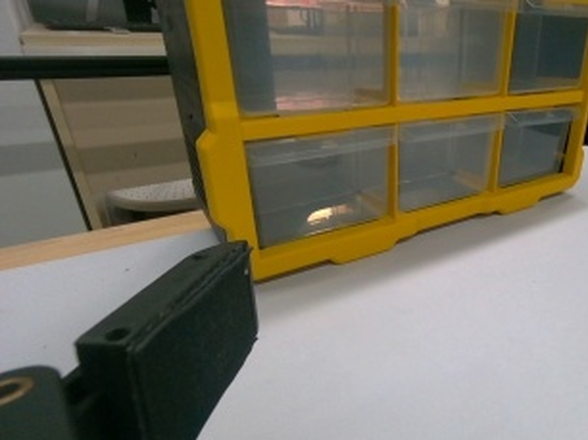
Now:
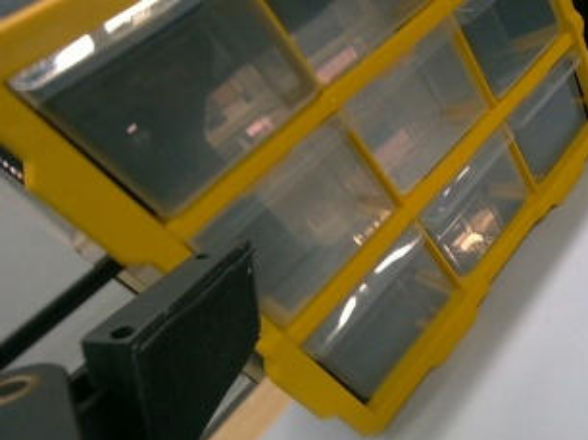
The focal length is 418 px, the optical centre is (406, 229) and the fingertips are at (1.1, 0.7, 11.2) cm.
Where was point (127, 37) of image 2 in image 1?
out of view
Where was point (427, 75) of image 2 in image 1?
[465, 29]
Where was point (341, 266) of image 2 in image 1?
[317, 108]
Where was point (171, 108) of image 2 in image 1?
out of view
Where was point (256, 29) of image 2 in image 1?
out of view
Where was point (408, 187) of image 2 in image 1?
[407, 98]
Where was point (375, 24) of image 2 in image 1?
out of view
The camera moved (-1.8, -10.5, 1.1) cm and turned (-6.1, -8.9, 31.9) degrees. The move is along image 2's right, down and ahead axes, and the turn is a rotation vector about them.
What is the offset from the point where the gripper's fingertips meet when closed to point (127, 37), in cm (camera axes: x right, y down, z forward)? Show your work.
Match in image 1: out of view, so can't triangulate
Depth by eye ~ 18.8 cm
Right of the camera ~ -12.7 cm
Down from the camera ~ -8.8 cm
From the fingertips = (right, down, depth) - fingertips = (-12.7, -8.8, 18.8) - (1.1, 0.7, 11.2) = (-13.8, -9.5, 7.6) cm
Between the fingers? no
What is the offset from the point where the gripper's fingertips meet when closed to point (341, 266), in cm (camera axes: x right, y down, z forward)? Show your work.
Match in image 1: (317, 108)
Lens distortion: small
With the camera's turn undone = (317, 108) rotated by (6.1, 8.9, -31.9) degrees = (316, 114)
Disparity in y = 114 - 266 = -152 px
Pixels from centre = 114 - 229 = -115 px
Depth = (focal length * move down - pixels from centre * move ahead) / disparity = (418 * (-10.5) - (-115) * 1.1) / (-152) = (-4389 - (-126.5)) / (-152) = -4262.5 / (-152) = 28.0 cm
Right of the camera = (x - centre x) * depth / focal length = (341 - 406) * 28.0 / 418 = -4.4 cm
Down from the camera = (y - centre y) * depth / focal length = (266 - 229) * 28.0 / 418 = 2.5 cm
From the fingertips = (right, down, depth) - fingertips = (-4.4, 2.5, 28.0) - (1.1, 0.7, 11.2) = (-5.5, 1.8, 16.8) cm
Between the fingers? no
